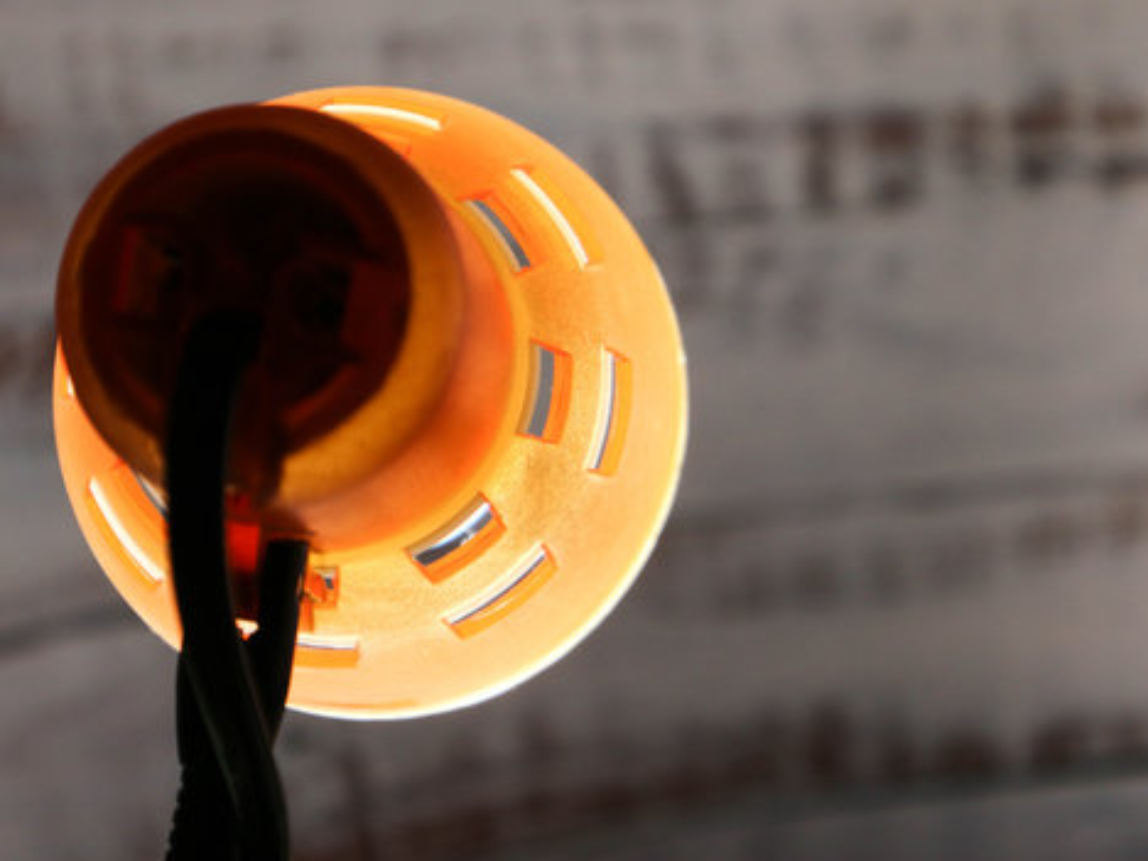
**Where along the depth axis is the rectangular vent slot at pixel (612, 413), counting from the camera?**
32.7 cm

